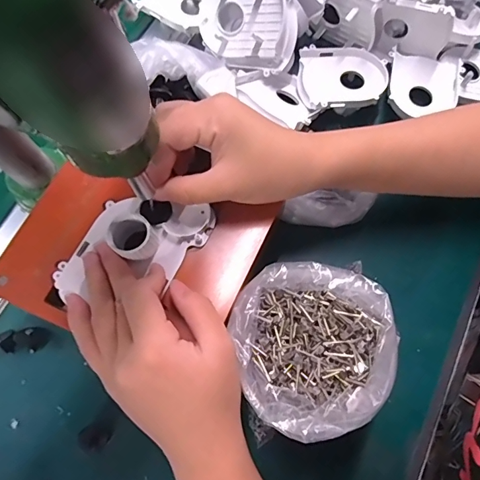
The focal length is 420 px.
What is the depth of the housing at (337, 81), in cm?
39.6
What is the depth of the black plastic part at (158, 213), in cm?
28.2
